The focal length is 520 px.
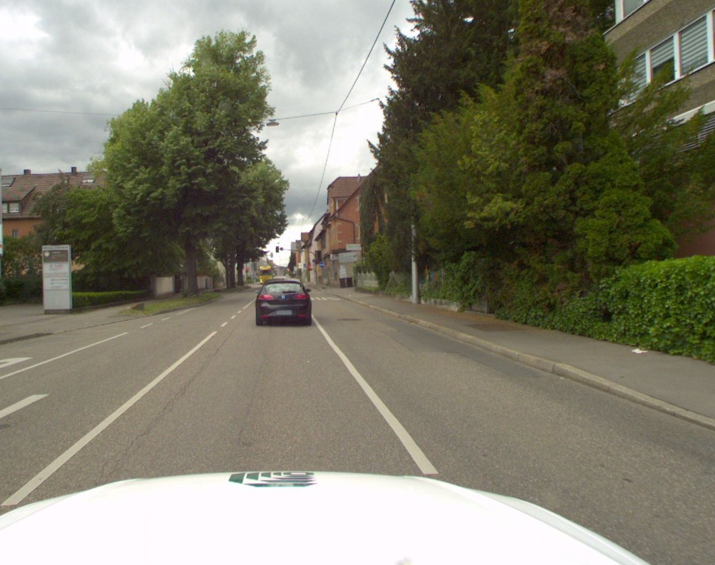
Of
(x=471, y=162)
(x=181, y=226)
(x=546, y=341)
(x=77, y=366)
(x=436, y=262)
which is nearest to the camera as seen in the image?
(x=77, y=366)

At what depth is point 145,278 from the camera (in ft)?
125

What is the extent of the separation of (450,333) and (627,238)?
4.33 metres

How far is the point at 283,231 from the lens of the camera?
247 ft

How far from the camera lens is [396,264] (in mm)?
27466

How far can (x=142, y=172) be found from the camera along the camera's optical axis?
28.5 metres

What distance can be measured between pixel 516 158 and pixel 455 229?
11.2 feet

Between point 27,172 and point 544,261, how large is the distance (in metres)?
57.7

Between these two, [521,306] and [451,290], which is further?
[451,290]

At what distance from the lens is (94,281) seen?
35335 mm

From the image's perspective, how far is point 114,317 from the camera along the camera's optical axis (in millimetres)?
21753

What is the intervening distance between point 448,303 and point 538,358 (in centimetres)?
1068

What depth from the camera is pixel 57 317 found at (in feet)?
70.0

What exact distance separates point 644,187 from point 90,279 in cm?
3403

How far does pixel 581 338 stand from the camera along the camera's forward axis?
36.4 feet

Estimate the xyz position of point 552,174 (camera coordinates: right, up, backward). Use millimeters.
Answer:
(3828, 2178, -11487)

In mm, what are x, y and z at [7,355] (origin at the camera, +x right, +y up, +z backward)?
(-8331, -1723, -11133)

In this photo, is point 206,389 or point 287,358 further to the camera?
point 287,358

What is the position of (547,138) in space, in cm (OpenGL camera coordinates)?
(367, 285, -1126)

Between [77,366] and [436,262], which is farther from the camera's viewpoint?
[436,262]

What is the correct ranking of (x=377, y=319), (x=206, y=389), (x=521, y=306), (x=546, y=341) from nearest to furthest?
(x=206, y=389) → (x=546, y=341) → (x=521, y=306) → (x=377, y=319)

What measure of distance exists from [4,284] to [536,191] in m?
39.4

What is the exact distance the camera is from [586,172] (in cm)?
1090
